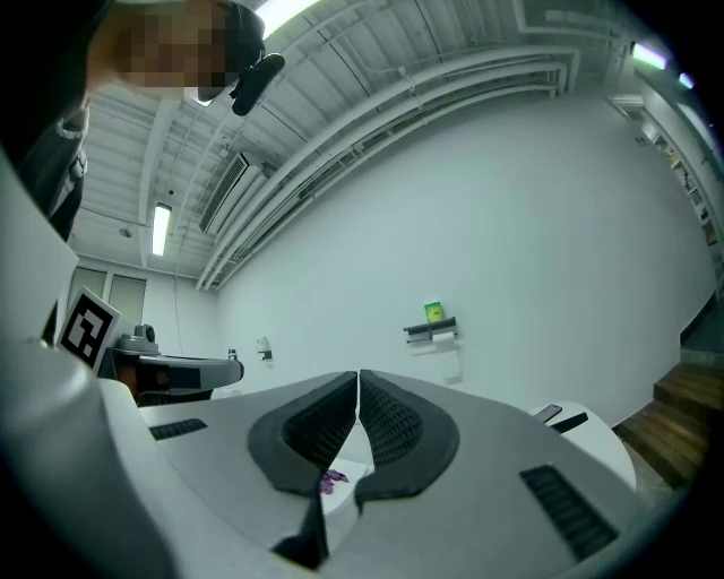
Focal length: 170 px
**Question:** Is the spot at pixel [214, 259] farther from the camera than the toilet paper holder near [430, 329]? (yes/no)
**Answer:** yes

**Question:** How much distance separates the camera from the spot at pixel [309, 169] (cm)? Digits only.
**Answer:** 130.4

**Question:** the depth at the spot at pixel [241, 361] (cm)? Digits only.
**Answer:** 220.1

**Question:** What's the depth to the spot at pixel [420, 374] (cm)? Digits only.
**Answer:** 94.2

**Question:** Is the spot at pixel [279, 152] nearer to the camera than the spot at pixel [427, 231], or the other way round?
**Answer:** spot at pixel [427, 231]

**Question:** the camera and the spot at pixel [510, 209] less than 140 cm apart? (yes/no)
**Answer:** yes

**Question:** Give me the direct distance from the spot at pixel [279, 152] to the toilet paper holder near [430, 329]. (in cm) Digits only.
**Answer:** 205.5

